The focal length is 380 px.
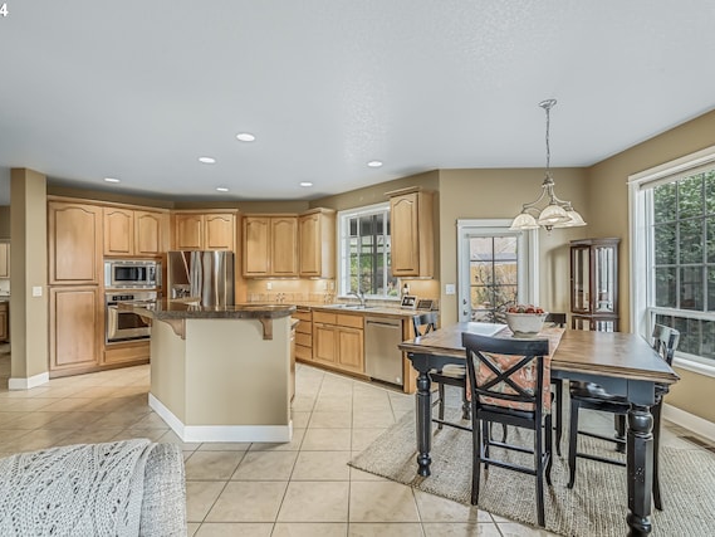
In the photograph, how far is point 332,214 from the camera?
19.4 feet

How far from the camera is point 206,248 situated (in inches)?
234

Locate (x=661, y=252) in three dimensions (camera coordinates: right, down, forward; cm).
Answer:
(295, -16, 373)

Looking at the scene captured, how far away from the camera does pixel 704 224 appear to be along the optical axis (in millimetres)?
3244

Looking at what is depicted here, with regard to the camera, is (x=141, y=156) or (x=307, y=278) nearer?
(x=141, y=156)

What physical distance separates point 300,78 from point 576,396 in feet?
8.65

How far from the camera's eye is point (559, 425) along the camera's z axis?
2719 mm

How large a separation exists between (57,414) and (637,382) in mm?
4622

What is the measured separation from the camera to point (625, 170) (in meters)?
3.99

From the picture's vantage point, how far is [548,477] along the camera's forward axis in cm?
240

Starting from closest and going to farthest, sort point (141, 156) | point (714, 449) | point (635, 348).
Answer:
point (635, 348) < point (714, 449) < point (141, 156)

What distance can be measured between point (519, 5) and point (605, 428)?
10.7 feet

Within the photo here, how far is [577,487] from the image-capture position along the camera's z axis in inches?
92.0

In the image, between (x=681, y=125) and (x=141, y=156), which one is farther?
(x=141, y=156)

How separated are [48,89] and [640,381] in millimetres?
3946

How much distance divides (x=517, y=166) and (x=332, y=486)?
3.90 m

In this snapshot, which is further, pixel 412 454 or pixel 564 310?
pixel 564 310

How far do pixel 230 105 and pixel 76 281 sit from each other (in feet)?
12.2

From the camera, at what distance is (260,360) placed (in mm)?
2996

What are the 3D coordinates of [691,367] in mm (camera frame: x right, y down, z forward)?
(2826, 840, 3260)

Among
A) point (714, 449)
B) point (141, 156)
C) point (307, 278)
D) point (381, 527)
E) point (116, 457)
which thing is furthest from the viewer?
point (307, 278)

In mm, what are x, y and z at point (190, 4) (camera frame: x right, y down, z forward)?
(-776, -1223, 1756)

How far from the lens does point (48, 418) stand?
137 inches
